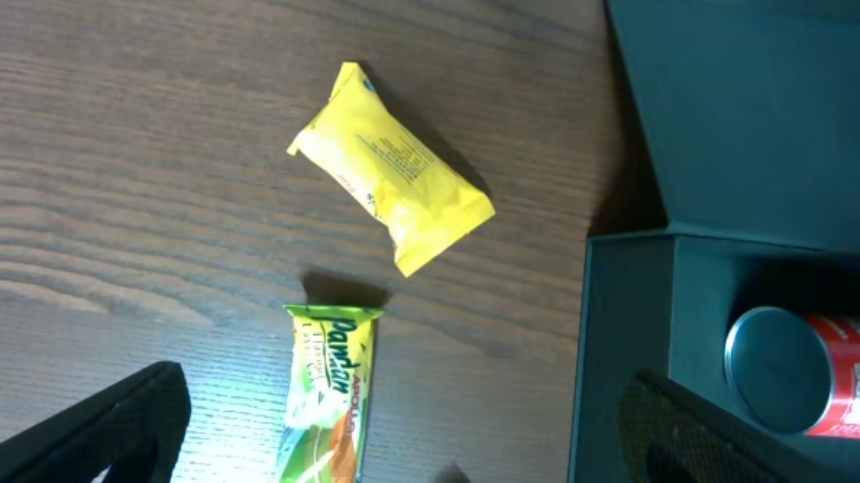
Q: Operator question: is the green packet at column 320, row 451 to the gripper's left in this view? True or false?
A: True
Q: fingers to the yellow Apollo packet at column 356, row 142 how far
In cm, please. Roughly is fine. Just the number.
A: 18
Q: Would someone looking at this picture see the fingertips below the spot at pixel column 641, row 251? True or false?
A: True
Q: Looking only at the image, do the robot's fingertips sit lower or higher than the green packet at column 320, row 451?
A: Higher
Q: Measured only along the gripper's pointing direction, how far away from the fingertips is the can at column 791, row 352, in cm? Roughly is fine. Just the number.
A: 12
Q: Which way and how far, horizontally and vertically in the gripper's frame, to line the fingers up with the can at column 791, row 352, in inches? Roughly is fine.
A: right 8 and down 4
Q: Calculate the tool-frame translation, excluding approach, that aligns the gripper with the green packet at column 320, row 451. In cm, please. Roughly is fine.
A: left 4 and down 15
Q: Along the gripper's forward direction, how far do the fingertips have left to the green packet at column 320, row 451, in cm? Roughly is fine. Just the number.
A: 10
